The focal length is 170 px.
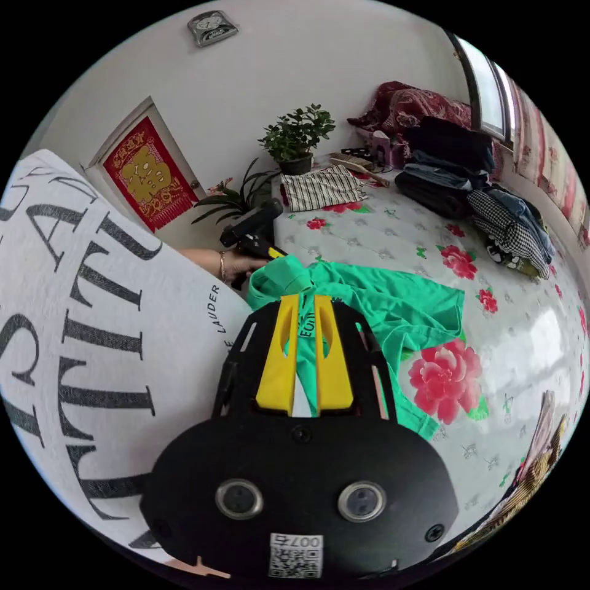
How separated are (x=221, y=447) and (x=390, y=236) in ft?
2.08

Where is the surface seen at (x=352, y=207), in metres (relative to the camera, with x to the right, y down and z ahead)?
(0.241, -0.390, 0.640)

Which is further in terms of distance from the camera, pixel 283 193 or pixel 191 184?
pixel 191 184

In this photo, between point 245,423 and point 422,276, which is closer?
point 245,423

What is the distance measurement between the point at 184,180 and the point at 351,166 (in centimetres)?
141.9

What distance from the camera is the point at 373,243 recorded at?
19.93 inches

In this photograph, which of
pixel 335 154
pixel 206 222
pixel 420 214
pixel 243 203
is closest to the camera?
pixel 420 214

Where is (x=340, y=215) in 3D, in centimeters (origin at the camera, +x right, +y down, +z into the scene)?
(18.2, -33.9, 62.6)

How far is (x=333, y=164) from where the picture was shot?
879 mm

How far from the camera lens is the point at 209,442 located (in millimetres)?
40

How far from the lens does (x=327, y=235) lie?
576mm

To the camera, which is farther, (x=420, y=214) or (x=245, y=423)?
(x=420, y=214)

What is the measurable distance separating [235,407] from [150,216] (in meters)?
2.21

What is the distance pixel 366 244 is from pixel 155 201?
1.97 meters

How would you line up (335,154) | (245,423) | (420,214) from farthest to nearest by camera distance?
(335,154)
(420,214)
(245,423)

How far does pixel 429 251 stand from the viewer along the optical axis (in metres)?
0.43

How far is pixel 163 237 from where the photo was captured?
1.51 metres

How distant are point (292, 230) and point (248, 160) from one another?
918mm

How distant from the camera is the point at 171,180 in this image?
3.644ft

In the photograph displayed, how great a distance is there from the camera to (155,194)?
3.833 ft

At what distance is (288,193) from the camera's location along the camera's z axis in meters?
0.70

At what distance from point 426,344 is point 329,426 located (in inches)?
14.52

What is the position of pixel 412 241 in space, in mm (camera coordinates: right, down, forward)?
(386, -195, 473)
